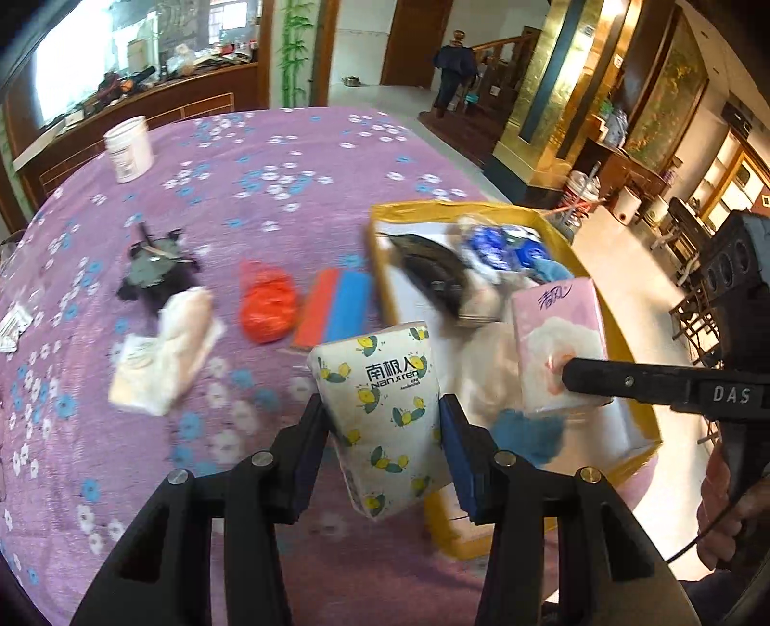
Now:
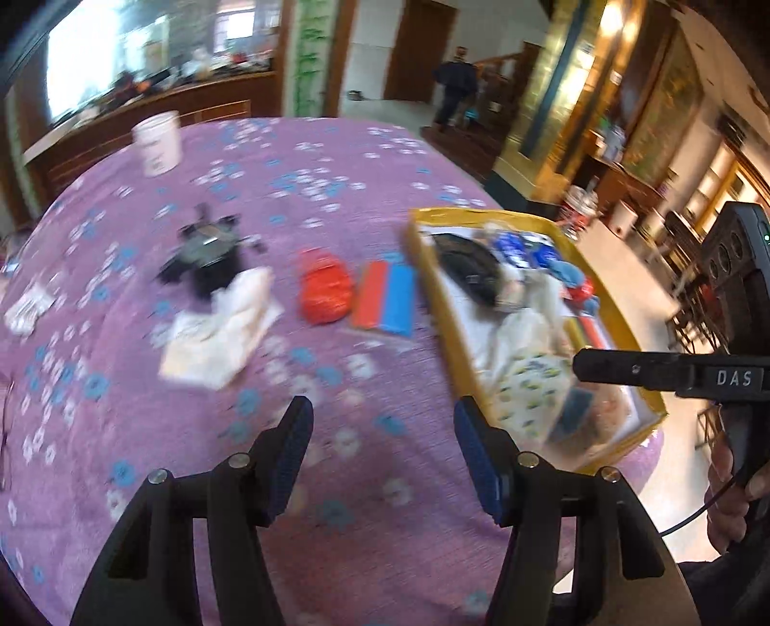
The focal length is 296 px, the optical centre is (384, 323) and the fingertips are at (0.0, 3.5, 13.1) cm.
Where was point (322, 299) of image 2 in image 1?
[260, 318]
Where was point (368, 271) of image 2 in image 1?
[318, 281]
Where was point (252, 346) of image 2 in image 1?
[195, 368]
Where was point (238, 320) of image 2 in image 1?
[170, 347]
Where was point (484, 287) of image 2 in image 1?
[451, 296]
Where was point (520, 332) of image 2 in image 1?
[489, 350]
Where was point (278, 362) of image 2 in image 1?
[220, 385]
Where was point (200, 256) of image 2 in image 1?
[144, 277]
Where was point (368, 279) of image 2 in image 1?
[316, 291]
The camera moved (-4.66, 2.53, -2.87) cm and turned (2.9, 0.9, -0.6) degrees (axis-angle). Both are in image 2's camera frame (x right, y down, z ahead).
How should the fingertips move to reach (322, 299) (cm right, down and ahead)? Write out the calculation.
Same point in image 1: (260, 318)
Lens distortion: too large to triangulate
Depth ~ 23.4 cm
Right of the camera = (x - centre x) * depth / focal length = (322 - 384) * 23.4 / 296 = -4.9 cm
Down from the camera = (y - centre y) * depth / focal length = (299 - 323) * 23.4 / 296 = -1.9 cm
From the fingertips = (right, down, depth) - fingertips = (-4.9, -1.9, 23.4) - (0.0, 3.5, 13.1) = (-4.9, -5.4, 10.3) cm
Between the fingers? no
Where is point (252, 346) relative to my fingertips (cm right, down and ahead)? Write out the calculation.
Same point in image 1: (195, 368)
Lens distortion: too large to triangulate
Depth ~ 21.3 cm
Right of the camera ~ -10.2 cm
Down from the camera ~ 1.8 cm
From the fingertips = (right, down, depth) - fingertips = (-10.2, 1.8, 21.3) - (0.0, 3.5, 13.1) = (-10.2, -1.7, 8.2) cm
Between the fingers? no
